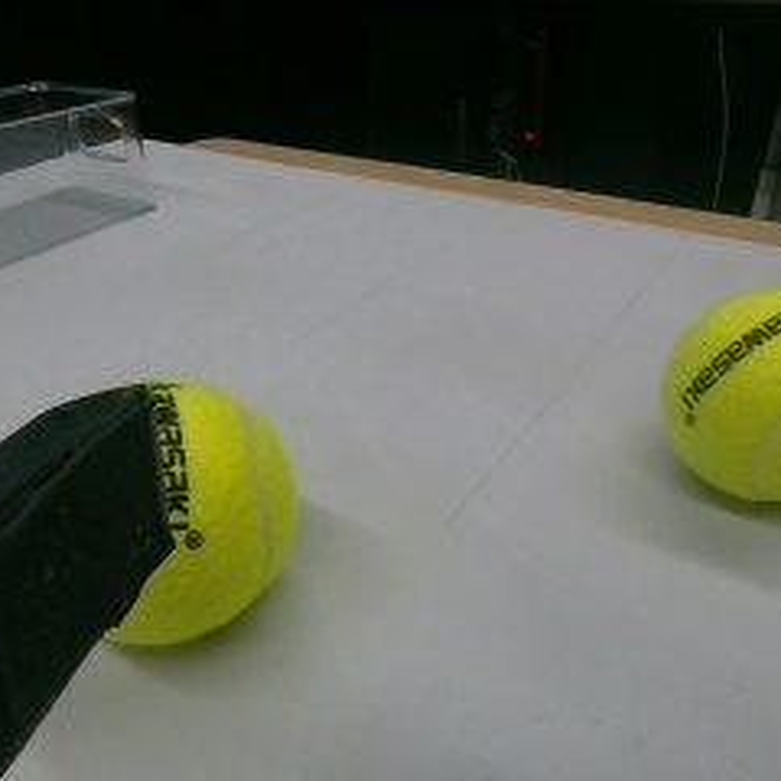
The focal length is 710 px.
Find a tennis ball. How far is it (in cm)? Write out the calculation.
Position in the image: (779, 372)
Edges: (777, 287), (777, 499)
Span in pixels = 499 − 287 = 212 px
True span ≈ 6.1 cm
Distance from the camera = focal length × true span ÷ span in pixels = 710 × 6.1 ÷ 212 = 20.4 cm
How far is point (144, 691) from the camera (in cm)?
17.4
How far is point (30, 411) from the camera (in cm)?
27.6
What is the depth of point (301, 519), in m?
0.22
